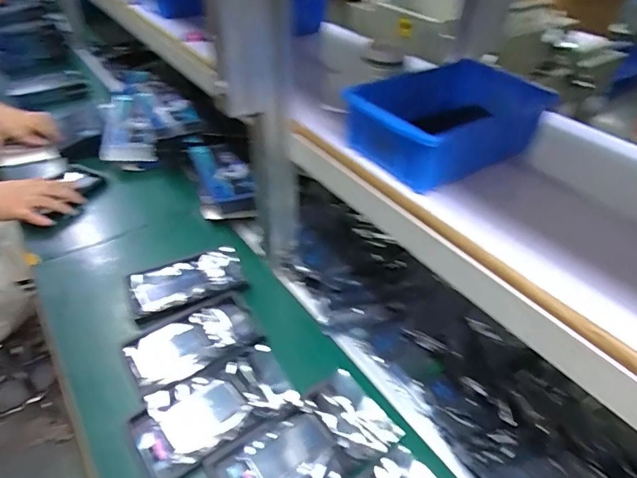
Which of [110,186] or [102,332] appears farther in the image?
[110,186]

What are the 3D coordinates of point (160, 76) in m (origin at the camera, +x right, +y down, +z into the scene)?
(-0.347, -0.357, 0.967)

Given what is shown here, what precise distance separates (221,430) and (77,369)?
20.5 cm

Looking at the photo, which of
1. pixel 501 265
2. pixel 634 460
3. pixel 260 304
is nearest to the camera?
pixel 501 265

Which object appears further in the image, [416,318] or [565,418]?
[416,318]

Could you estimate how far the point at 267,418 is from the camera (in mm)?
475

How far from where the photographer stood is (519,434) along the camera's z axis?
450 mm

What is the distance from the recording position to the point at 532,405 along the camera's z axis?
45.7cm

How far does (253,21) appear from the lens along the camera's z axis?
44.2 centimetres

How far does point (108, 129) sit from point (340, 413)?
2.337 feet

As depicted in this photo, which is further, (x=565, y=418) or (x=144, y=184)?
(x=144, y=184)

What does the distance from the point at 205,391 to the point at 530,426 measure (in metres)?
0.348

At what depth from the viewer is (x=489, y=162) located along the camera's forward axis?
1.520 feet

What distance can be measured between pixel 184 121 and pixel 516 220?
2.018 ft

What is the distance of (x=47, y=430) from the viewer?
1.150 meters

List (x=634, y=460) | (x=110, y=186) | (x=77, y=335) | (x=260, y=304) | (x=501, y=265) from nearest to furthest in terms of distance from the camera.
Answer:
(x=501, y=265), (x=634, y=460), (x=77, y=335), (x=260, y=304), (x=110, y=186)

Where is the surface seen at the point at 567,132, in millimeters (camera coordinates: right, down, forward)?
(263, -112, 465)

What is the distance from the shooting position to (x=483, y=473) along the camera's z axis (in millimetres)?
420

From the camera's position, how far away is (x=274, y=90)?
1.591ft

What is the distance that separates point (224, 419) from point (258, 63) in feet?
1.250

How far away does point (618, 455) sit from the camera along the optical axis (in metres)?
0.426

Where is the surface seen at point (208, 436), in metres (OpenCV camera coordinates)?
(-0.114, 0.206, 0.459)

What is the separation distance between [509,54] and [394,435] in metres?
1.243
